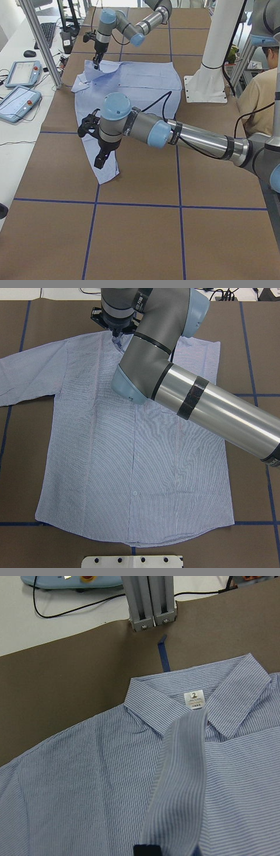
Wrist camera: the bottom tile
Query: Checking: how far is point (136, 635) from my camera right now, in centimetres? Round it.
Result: Close to 41 centimetres.
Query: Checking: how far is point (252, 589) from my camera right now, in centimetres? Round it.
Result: Close to 41 centimetres.
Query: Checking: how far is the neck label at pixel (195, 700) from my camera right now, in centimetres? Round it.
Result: Close to 37 centimetres.
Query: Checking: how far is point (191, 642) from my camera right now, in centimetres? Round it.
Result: Close to 40 centimetres.
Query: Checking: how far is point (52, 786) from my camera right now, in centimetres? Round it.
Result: Close to 37 centimetres.
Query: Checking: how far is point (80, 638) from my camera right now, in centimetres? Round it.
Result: Close to 43 centimetres.
